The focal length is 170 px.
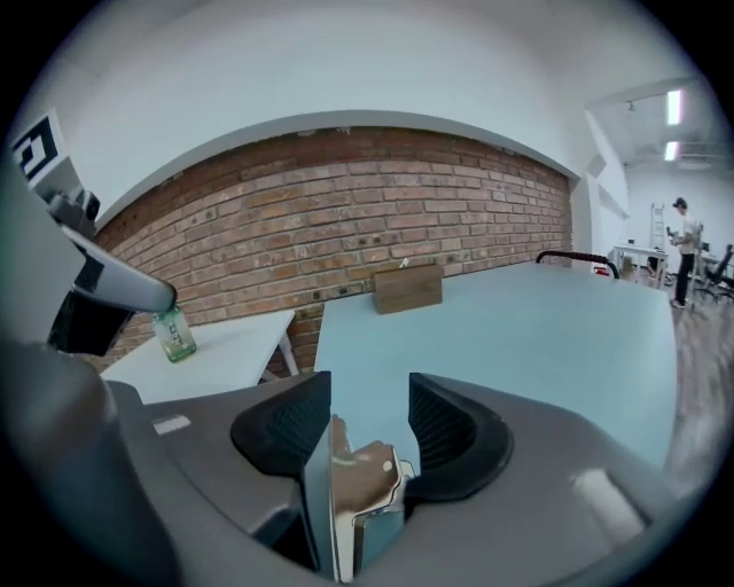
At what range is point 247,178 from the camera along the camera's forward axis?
50.2cm

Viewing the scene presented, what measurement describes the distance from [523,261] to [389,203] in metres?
0.89

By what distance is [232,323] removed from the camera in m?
0.56

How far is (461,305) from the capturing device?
1.433 feet

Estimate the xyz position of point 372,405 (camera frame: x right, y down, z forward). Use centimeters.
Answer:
(0.5, 14.8, 19.6)

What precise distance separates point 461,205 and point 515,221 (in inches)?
16.08

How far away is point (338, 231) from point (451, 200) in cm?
50.8

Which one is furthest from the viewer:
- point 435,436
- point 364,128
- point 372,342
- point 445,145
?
point 445,145

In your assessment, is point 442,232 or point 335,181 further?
point 442,232

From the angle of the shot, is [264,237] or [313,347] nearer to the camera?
[264,237]

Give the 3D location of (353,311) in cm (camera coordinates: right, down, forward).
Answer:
(-4.5, 6.7, 52.3)

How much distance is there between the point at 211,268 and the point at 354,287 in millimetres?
592

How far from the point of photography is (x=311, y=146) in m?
0.52

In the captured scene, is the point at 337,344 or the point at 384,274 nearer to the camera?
the point at 337,344

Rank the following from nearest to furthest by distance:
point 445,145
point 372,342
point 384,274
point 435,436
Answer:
point 435,436 < point 372,342 < point 384,274 < point 445,145

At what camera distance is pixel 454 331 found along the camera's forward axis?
1.066ft

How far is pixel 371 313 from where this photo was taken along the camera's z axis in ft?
1.58

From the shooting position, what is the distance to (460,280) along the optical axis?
663 mm

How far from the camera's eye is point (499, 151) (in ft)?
2.12

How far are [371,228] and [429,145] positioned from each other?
47.0 cm

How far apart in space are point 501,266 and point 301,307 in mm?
1016

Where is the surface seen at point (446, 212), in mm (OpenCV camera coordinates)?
(340, -335, 675)

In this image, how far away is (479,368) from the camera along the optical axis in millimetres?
217
